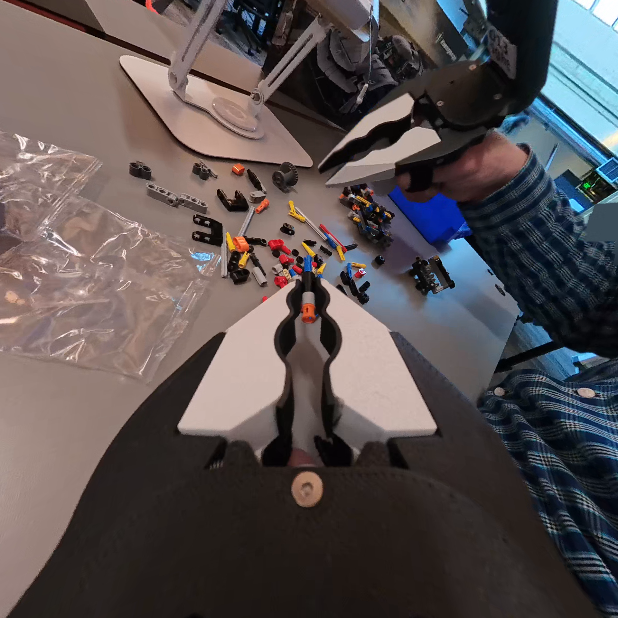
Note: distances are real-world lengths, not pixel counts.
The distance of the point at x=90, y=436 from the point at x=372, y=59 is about 76 centimeters.
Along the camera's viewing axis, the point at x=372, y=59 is 55 centimeters out.
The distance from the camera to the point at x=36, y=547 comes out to 10 centimeters.
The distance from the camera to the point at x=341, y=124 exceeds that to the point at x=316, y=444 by 48 centimeters.
